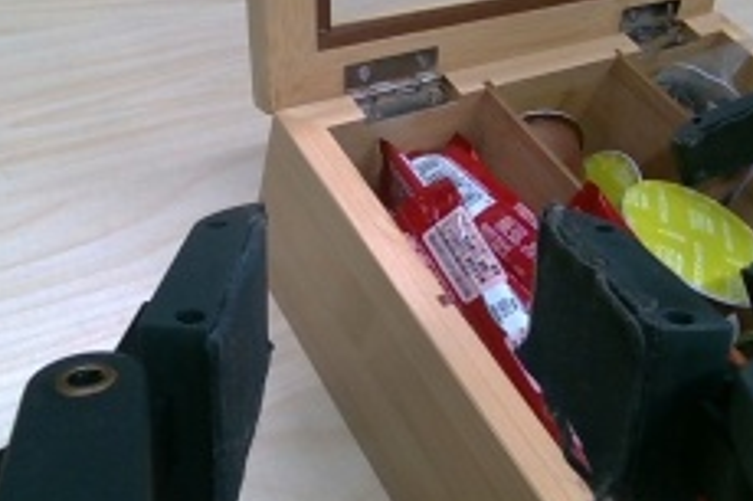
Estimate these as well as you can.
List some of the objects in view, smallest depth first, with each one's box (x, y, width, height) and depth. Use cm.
red snack packet: [383, 141, 170, 291]; 19.6 cm
red snack packet: [570, 180, 59, 49]; 21.9 cm
brown coffee capsule: [521, 108, 65, 69]; 26.7 cm
yellow coffee capsule: [583, 151, 59, 55]; 26.7 cm

